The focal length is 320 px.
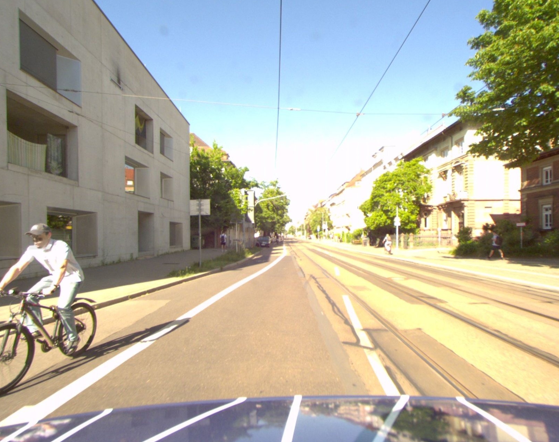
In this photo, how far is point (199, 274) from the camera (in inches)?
555

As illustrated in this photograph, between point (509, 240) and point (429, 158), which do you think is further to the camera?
point (429, 158)

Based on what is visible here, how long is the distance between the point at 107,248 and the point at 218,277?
6983 mm

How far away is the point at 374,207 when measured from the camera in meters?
38.0

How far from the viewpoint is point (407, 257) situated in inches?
877

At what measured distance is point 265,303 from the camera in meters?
7.84

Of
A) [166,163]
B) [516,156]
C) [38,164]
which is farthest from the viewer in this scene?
[166,163]

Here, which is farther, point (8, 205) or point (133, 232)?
point (133, 232)

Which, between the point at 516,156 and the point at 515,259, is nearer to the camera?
the point at 516,156

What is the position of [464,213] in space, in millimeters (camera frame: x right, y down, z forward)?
(19951, -718, 32991)

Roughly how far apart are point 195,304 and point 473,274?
10835mm

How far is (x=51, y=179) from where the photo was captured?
1318cm

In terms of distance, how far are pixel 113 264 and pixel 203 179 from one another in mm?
20105

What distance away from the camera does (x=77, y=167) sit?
1478cm

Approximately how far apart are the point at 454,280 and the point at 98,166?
1670 cm

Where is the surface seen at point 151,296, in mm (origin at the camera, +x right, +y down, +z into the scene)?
(-3948, 2361, 9935)

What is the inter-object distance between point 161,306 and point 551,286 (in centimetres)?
1171

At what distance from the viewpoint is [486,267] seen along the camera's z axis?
15540 millimetres

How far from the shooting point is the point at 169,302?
890 cm

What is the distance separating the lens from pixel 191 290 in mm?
10638

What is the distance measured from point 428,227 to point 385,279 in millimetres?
30450

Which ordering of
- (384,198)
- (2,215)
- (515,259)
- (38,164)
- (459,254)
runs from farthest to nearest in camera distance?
1. (384,198)
2. (459,254)
3. (515,259)
4. (38,164)
5. (2,215)

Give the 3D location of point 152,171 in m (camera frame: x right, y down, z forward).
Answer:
(-8.73, -3.34, 22.70)
